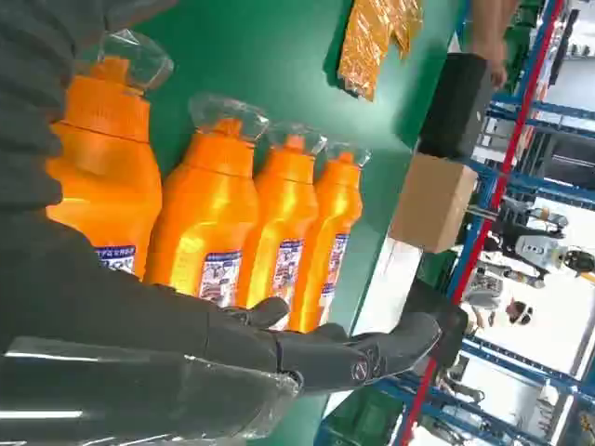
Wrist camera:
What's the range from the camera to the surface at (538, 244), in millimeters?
about 3151mm
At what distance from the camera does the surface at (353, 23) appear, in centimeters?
about 47.9cm
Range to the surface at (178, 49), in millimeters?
about 292mm
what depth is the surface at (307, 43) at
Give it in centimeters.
about 42.3cm
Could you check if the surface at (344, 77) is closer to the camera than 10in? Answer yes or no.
no
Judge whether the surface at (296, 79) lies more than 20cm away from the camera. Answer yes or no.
yes
